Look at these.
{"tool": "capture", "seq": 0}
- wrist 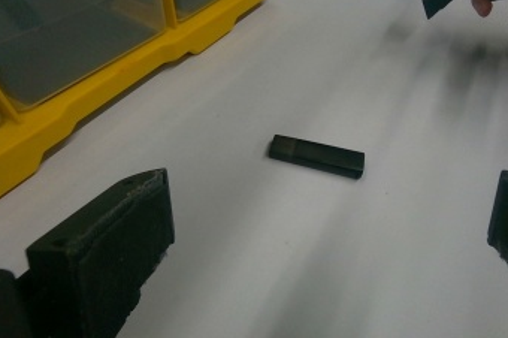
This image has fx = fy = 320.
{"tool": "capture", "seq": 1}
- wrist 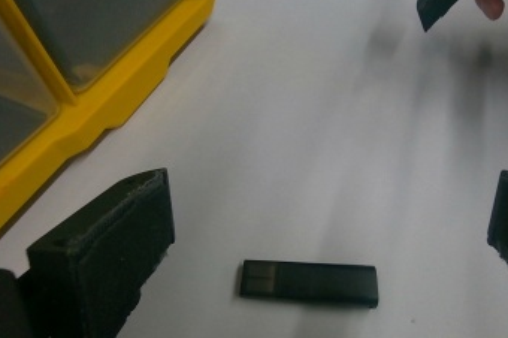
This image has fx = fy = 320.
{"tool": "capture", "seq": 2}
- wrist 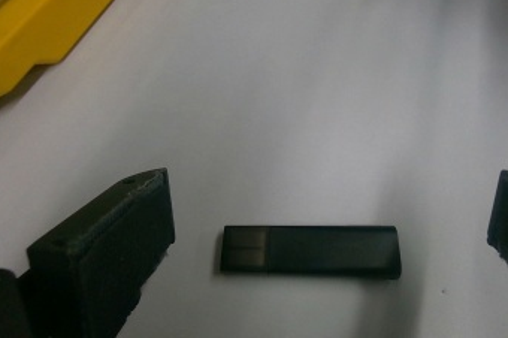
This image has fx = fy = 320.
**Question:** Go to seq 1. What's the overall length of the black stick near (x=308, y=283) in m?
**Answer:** 0.060 m

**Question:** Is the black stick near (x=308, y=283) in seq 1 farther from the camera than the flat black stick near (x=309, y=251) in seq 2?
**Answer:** yes

